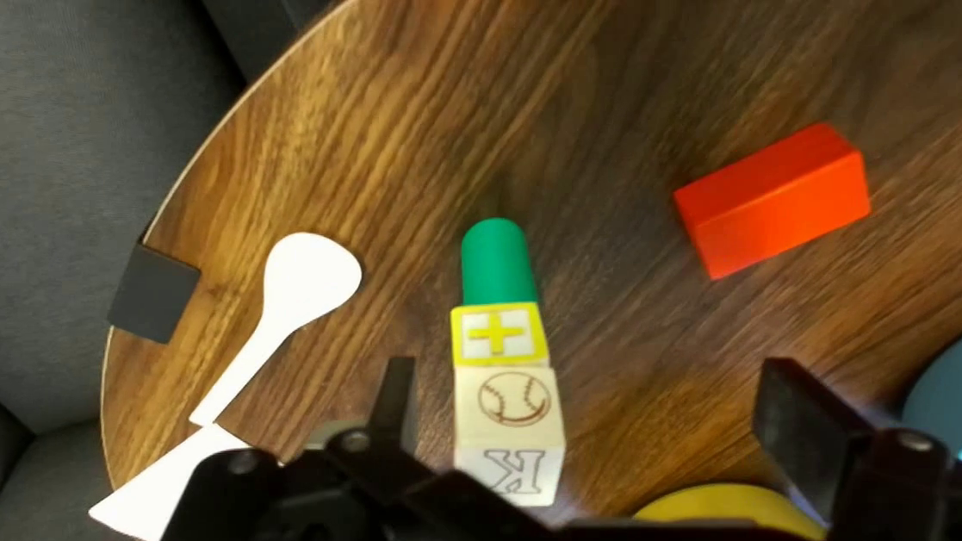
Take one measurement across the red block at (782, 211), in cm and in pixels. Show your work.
Physical span ≈ 3.8 cm
Edges: (756, 153), (798, 245)
Span in pixels = sqrt((798 - 756)^2 + (245 - 153)^2) = 101 px
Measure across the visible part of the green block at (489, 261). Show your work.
Physical span ≈ 2.7 cm
Edges: (462, 262), (529, 260)
Span in pixels = sqrt((529 - 462)^2 + (262 - 260)^2) = 67 px
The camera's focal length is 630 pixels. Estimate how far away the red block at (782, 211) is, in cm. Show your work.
Distance = focal length * physical span / span in pixels = 630 * 3.8 / 101 = 23.7 cm
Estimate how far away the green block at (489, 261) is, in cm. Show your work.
Distance = focal length * physical span / span in pixels = 630 * 2.7 / 67 = 25.4 cm
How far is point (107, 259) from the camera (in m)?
1.00
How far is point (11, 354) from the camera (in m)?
1.13
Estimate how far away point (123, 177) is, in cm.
91.9
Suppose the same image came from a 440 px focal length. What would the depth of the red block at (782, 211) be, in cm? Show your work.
Distance = focal length * physical span / span in pixels = 440 * 3.8 / 101 = 16.6 cm
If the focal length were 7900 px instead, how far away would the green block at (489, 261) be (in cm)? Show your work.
Distance = focal length * physical span / span in pixels = 7900 * 2.7 / 67 = 318.4 cm
